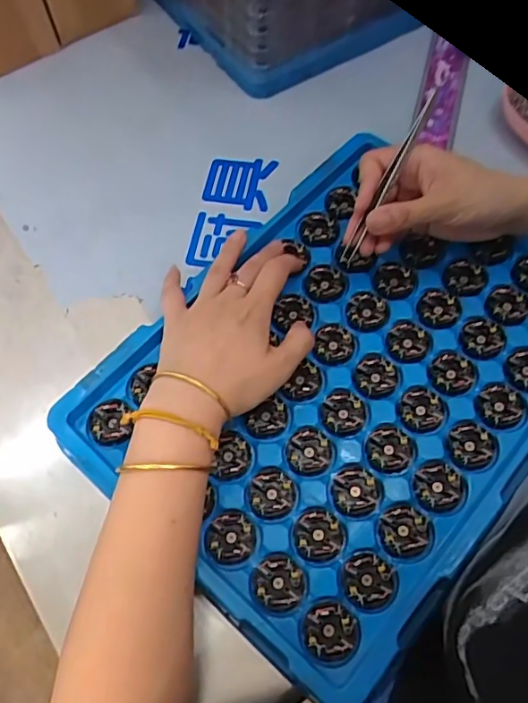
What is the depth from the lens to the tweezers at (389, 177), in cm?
40.5
